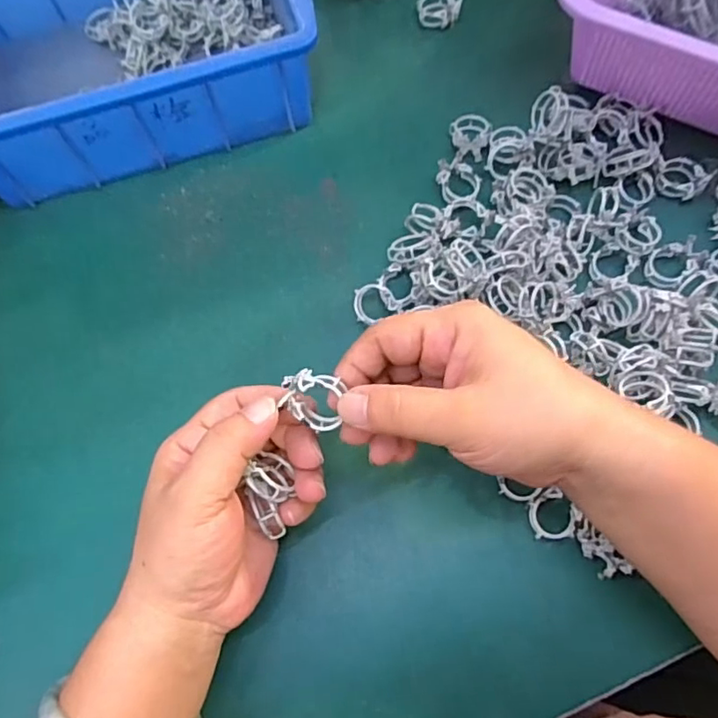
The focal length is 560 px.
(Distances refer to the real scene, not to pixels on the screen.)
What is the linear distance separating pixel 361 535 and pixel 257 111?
280mm

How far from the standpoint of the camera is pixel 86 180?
389 mm

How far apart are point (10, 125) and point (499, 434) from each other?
0.331 metres

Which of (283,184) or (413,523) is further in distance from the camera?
(283,184)

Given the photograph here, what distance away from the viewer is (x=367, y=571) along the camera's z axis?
29.2 centimetres

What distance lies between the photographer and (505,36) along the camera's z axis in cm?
42.3

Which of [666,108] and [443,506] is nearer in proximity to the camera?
[443,506]

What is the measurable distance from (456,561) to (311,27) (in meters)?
0.322

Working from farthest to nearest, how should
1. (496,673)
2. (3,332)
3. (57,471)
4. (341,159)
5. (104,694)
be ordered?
1. (341,159)
2. (3,332)
3. (57,471)
4. (496,673)
5. (104,694)

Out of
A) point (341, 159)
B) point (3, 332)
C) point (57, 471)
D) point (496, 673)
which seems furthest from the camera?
point (341, 159)

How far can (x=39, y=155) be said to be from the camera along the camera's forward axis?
36.1 centimetres

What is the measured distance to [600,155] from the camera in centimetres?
37.3

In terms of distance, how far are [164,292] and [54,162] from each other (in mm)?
109

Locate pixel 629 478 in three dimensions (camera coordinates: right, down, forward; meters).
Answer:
(0.104, 0.047, 0.213)

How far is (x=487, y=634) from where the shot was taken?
27.8 centimetres

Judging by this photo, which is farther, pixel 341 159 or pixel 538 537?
pixel 341 159

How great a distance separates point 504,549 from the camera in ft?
0.966

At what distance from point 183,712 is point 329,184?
0.323 m

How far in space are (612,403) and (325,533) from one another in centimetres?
16.4

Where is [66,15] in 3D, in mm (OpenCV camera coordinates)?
(-224, -260, 446)

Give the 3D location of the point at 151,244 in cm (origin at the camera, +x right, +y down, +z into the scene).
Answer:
(-14.0, -7.5, 38.1)

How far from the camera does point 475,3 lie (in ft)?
1.438

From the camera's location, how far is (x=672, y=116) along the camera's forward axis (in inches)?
15.10
